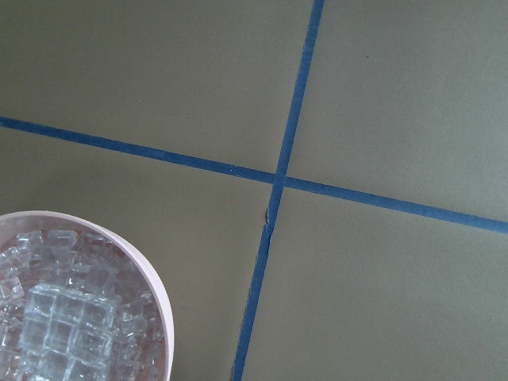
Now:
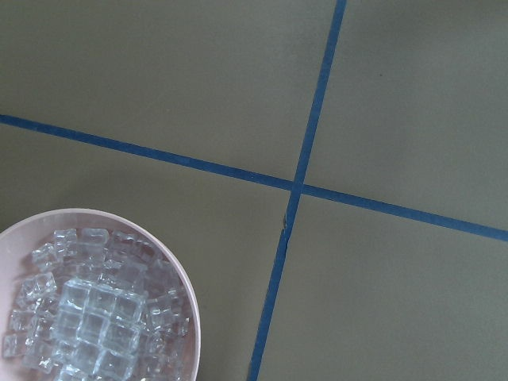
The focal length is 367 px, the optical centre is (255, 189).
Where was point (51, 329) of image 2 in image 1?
[20, 336]
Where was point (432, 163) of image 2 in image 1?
[423, 151]
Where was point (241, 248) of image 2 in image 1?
[221, 246]
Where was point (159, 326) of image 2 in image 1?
[131, 333]
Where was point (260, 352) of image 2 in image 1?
[244, 355]
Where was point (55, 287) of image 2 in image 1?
[22, 293]
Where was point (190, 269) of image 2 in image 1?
[168, 269]
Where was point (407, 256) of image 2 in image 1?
[398, 251]
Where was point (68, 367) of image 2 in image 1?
[37, 377]
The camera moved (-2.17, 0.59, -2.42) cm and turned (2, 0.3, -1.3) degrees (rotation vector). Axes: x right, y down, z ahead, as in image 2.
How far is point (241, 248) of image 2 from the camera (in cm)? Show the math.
In image 1: (221, 246)
Lens distortion: small
Corrected for the turn = (221, 246) rotated by (-2, -0.3, 1.3) degrees = (217, 258)
Disparity in x = 217 - 241 = -24 px
Pixels from centre = 217 - 255 = -38 px
Depth = (focal length * move right - pixels from centre * move ahead) / disparity = (367 * (-2.17) - (-38) * (-2.42)) / (-24) = (-796.39 - 91.96) / (-24) = -888.35 / (-24) = 37.0 cm
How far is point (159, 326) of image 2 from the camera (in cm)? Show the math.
In image 1: (131, 333)
Lens distortion: small
Corrected for the turn = (131, 333) rotated by (-2, -0.3, 1.3) degrees = (124, 345)
Disparity in x = 124 - 159 = -35 px
Pixels from centre = 124 - 255 = -131 px
Depth = (focal length * move right - pixels from centre * move ahead) / disparity = (367 * (-2.17) - (-131) * (-2.42)) / (-35) = (-796.39 - 317.02) / (-35) = -1113.41 / (-35) = 31.8 cm
